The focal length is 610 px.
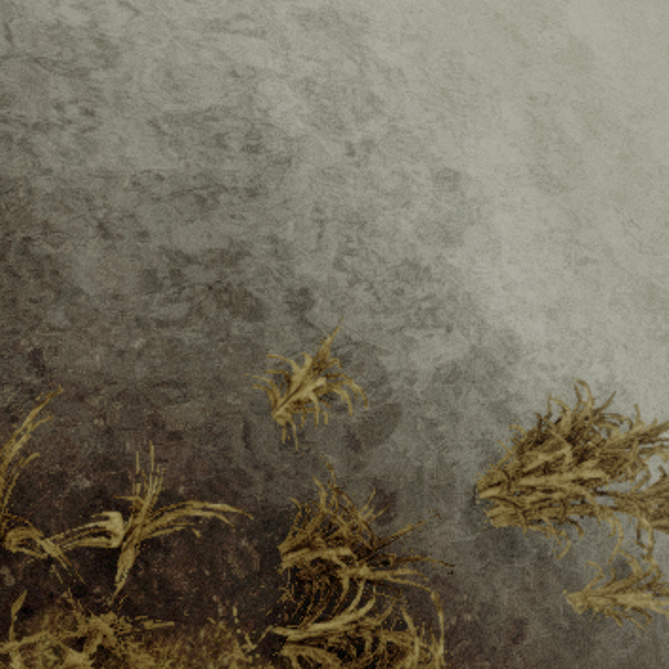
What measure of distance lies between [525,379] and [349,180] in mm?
3107

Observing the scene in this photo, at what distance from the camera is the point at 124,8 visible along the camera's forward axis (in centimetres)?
677

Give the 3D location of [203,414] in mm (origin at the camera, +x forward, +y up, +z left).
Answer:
(5248, -654, 1063)

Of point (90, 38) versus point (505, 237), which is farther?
point (505, 237)

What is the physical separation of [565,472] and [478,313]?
257 cm

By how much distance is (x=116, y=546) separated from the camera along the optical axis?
4570mm

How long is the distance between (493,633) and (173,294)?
165 inches

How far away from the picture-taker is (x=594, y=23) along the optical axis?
11.6m

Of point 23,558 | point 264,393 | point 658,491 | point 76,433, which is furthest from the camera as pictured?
point 658,491

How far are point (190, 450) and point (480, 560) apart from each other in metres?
2.86

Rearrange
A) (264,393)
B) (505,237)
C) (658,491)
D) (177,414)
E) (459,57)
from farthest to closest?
1. (459,57)
2. (505,237)
3. (658,491)
4. (264,393)
5. (177,414)

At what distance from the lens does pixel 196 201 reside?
20.0 feet

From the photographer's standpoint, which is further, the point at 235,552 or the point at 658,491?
the point at 658,491

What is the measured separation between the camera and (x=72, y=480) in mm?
4685

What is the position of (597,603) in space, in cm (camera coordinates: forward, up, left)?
(541, -245, -242)

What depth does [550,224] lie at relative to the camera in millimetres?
8329

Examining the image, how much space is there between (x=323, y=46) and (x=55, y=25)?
3140 millimetres

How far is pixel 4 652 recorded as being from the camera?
4.05 m

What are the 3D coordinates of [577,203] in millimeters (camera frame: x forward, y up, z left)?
(8811, 1997, -3708)

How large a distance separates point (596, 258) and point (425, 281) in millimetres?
3197

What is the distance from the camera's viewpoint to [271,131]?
6.89m

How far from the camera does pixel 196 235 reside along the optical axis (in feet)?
19.5

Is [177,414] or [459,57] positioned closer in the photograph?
[177,414]
